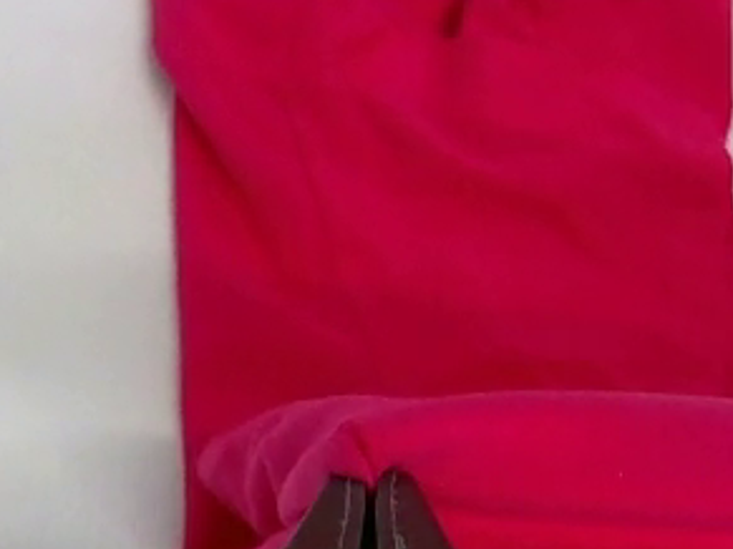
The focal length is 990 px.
front-most of point 411,389, point 683,497: point 683,497
point 598,207 camera range: 36.6 centimeters
point 175,31 depth: 35.3 centimeters
greater camera distance (point 248,278, point 701,26): point 701,26
real distance point 248,278 to point 701,26: 21.7 centimeters
